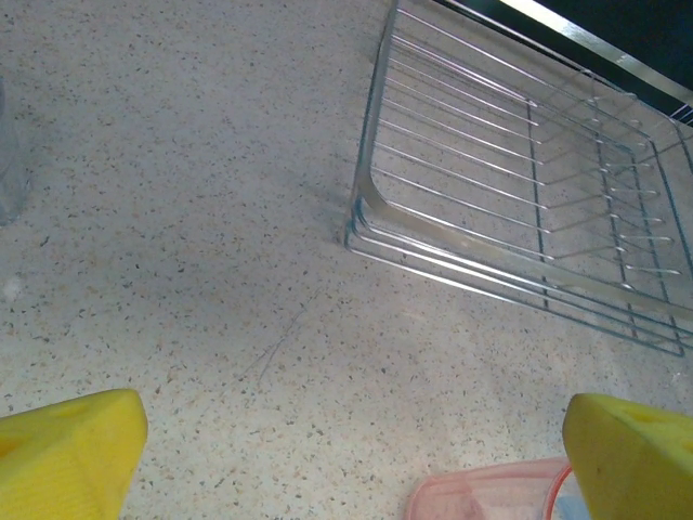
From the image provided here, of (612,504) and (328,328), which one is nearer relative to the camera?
(612,504)

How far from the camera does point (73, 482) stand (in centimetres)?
7.2

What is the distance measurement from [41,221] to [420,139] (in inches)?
13.54

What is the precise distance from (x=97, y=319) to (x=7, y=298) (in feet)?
0.170

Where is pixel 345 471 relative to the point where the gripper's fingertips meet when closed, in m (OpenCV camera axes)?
(-0.002, 0.110, 0.191)

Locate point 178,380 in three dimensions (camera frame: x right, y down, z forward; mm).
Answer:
(-108, 78, 270)

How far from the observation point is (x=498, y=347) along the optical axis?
1.224 feet

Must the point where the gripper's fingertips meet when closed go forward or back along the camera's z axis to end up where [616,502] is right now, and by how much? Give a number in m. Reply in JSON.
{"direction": "back", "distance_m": 0.017}

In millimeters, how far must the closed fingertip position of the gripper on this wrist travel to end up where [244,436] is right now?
206

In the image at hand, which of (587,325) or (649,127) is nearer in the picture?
(587,325)

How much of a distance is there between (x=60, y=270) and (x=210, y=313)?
3.89 inches

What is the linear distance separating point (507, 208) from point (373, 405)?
265mm

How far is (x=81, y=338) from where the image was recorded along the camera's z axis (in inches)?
10.23

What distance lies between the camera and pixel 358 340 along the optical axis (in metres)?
0.327

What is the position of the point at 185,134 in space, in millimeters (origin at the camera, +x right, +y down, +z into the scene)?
(-132, -102, 345)

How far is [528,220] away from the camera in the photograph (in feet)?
1.500

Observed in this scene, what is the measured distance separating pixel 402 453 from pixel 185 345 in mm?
171

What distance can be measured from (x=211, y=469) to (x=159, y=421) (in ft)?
0.142

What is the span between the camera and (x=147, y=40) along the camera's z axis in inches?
14.55

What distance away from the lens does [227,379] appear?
0.921 ft

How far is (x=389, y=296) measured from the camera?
0.354 meters

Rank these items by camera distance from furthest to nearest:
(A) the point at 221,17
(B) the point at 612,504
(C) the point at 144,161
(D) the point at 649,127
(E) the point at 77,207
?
(D) the point at 649,127
(A) the point at 221,17
(C) the point at 144,161
(E) the point at 77,207
(B) the point at 612,504

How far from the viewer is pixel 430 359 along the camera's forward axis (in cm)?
34.4

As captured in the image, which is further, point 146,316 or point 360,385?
point 360,385

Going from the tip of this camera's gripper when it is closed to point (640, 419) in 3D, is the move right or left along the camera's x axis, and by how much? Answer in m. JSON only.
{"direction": "right", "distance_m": 0.052}

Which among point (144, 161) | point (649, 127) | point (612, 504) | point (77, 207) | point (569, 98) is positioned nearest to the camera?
point (612, 504)

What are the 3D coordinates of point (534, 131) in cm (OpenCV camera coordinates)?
(23.8, -16.1, 52.9)
